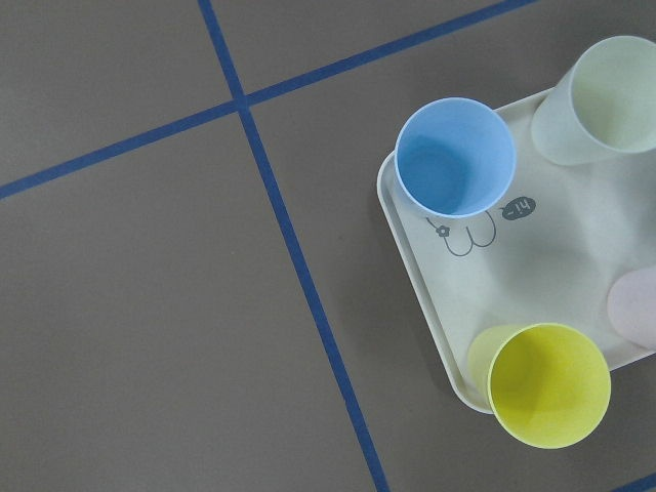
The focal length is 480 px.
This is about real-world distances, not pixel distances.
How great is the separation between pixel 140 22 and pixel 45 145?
12.8 centimetres

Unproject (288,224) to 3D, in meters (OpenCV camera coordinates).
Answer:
(-0.032, -0.019, 0.384)

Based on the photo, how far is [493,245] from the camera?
0.382 m

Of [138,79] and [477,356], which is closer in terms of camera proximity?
[477,356]

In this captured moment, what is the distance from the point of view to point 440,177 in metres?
0.383

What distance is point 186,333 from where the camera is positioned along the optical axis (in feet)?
1.243

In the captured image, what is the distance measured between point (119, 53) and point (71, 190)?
11.9 centimetres

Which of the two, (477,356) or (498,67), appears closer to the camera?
(477,356)

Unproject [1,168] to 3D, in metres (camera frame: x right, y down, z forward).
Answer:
(-0.266, -0.065, 0.386)

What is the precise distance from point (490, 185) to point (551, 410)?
0.525 feet

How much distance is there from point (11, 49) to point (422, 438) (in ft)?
1.509

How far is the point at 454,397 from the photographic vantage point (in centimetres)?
37.6

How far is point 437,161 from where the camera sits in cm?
38.3

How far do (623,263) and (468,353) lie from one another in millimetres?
145

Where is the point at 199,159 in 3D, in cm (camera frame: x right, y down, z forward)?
(-10.5, -7.3, 38.7)

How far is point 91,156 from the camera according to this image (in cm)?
38.6

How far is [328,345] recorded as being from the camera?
1.241 ft

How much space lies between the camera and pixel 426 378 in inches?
14.84

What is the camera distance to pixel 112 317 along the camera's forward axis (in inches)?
14.94

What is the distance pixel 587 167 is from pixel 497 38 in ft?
0.424

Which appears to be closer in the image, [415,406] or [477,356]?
[477,356]
